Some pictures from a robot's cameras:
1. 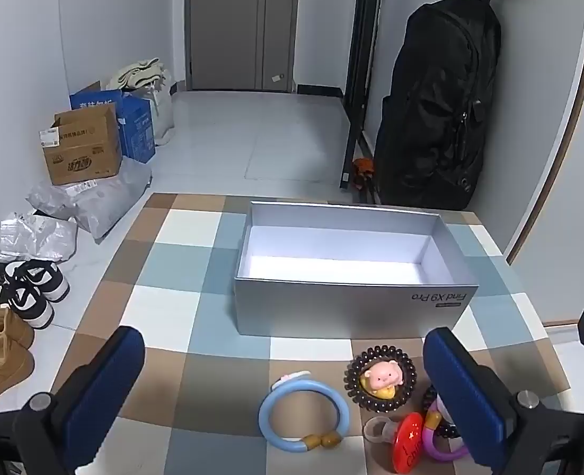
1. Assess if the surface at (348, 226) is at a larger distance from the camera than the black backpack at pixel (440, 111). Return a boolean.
False
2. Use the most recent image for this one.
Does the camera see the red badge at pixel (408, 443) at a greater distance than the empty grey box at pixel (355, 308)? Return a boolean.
False
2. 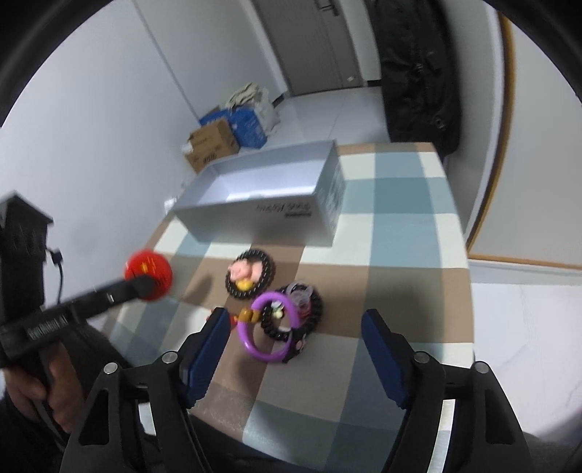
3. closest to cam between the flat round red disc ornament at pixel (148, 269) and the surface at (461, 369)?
The surface at (461, 369)
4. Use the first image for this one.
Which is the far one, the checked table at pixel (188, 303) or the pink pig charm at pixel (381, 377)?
The checked table
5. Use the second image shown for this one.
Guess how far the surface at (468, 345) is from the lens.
11.3 centimetres
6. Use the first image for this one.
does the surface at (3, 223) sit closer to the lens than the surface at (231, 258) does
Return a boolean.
False
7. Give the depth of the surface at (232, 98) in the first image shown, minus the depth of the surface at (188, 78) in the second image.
121.2 centimetres
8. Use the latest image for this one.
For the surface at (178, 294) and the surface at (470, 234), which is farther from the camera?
The surface at (470, 234)
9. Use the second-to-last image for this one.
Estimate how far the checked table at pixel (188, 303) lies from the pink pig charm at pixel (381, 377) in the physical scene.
16.7 centimetres
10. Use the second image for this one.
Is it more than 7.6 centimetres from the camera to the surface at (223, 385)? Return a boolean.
True
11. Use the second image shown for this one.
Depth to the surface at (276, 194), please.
28.6 centimetres
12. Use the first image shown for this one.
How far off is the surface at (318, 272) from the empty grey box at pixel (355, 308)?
8.5 centimetres
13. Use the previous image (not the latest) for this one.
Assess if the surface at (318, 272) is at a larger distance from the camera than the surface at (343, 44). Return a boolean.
False
